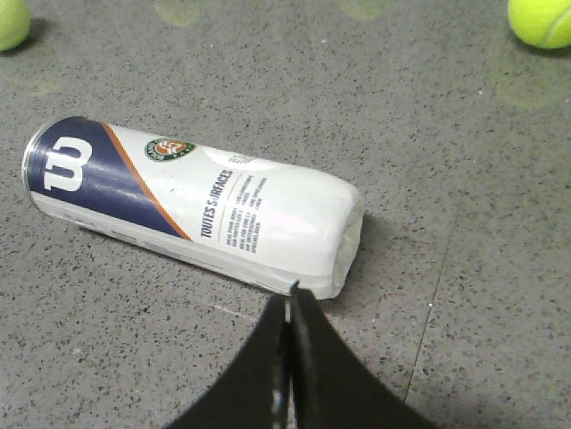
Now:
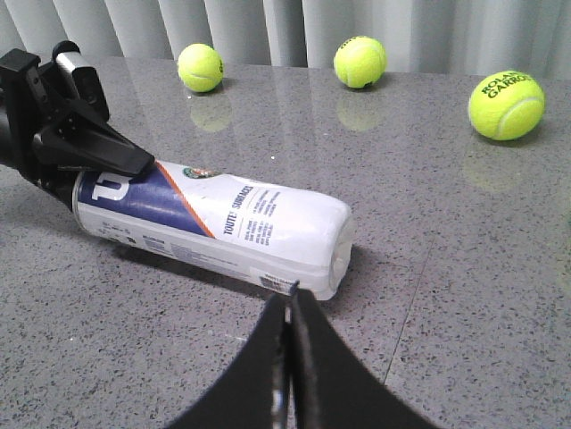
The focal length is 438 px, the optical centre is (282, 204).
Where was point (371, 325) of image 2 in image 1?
[388, 326]
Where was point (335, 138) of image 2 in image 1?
[336, 47]
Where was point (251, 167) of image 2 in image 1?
[234, 96]
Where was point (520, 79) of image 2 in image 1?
out of view
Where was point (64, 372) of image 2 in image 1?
[43, 389]
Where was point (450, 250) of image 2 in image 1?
[480, 218]
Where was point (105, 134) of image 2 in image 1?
moved
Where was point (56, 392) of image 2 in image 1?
[37, 415]
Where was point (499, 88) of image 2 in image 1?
out of view
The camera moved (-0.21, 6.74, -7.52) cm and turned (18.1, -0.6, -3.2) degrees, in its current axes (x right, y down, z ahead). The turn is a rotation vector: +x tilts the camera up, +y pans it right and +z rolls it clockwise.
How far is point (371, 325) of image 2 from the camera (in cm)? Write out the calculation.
Same point in image 1: (388, 326)
Lens distortion: small
With the camera's turn undone = (388, 326) rotated by (-18.1, 0.6, 3.2) degrees = (398, 504)
Shift in y = 504 - 325 = 179 px
Pixels from centre = 504 - 204 = 300 px
Depth = (focal length * move down - pixels from centre * move ahead) / shift = (438 * 6.74 - 300 * (-7.52)) / 179 = (2952.12 - (-2256)) / 179 = 5208.12 / 179 = 29.1 cm
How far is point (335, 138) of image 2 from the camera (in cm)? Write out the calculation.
Same point in image 1: (336, 47)
Lens distortion: small
With the camera's turn undone = (336, 47) rotated by (-18.1, 0.6, 3.2) degrees = (342, 195)
Shift in y = 195 - 138 = 57 px
Pixels from centre = 195 - 204 = -9 px
Depth = (focal length * move down - pixels from centre * move ahead) / shift = (438 * 6.74 - (-9) * (-7.52)) / 57 = (2952.12 - 67.68) / 57 = 2884.44 / 57 = 50.6 cm
